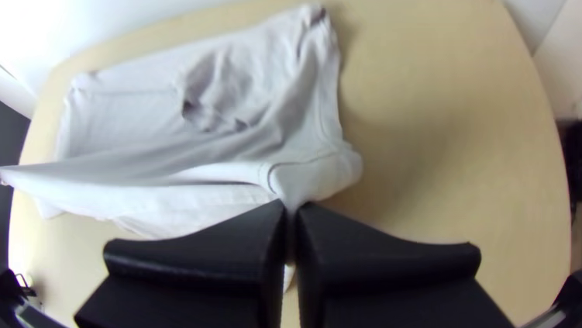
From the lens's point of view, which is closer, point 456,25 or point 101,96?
point 456,25

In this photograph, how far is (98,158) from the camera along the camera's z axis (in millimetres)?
350

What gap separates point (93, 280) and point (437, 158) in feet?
1.679

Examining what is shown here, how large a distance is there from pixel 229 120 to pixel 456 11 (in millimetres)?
377

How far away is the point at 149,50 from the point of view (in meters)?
0.423

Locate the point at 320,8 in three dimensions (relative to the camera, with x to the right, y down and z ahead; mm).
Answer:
(43, -225, 338)

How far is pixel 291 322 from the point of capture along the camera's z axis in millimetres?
231

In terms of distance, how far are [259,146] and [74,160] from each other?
0.362 metres

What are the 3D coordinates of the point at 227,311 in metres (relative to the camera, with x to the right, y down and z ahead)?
(-0.010, 0.024, 0.037)

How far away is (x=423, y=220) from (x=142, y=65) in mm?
504

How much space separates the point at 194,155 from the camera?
1.035 ft

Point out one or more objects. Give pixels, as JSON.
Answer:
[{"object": "t-shirt", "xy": [231, 160]}]

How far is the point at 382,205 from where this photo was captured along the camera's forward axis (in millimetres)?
257

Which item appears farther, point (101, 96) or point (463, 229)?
point (101, 96)

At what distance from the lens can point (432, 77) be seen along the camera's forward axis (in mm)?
281

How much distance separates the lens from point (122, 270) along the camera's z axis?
0.038 m

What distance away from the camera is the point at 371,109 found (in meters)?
0.288

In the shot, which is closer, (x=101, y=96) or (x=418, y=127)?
(x=418, y=127)
